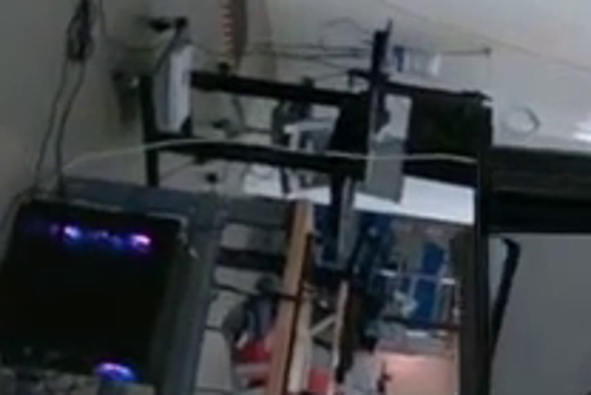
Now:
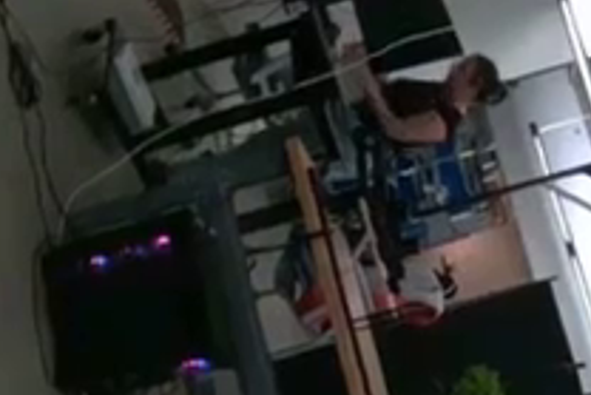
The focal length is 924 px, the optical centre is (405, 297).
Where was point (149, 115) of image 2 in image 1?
[179, 118]
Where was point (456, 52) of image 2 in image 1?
[481, 186]
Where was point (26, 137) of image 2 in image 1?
[60, 88]
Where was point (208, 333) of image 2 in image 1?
[146, 344]
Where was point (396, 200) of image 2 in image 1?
[372, 295]
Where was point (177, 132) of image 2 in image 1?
[198, 145]
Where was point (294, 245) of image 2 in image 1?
[258, 296]
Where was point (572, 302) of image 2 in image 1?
out of view
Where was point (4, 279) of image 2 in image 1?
out of view
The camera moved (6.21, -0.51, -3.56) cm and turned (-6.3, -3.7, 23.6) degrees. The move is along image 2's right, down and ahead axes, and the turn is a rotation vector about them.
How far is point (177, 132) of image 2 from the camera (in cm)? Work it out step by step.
Same point in image 1: (198, 145)
Lens distortion: small
Without the rotation = (198, 145) rotated by (6.3, 3.7, -23.6) degrees = (191, 129)
Disparity in x = 191 − 177 = 14 px
Pixels from centre = 191 − 405 = -214 px
Depth = (focal length × move right − pixels from centre × move ahead) ÷ disparity = (924 × 6.21 − (-214) × (-3.56)) ÷ 14 = (5738.04 − 761.84) ÷ 14 = 4976.2 ÷ 14 = 355.4 cm
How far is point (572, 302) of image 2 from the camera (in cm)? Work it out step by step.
Same point in image 1: out of view, so can't triangulate
Depth by eye ≈ 424.3 cm
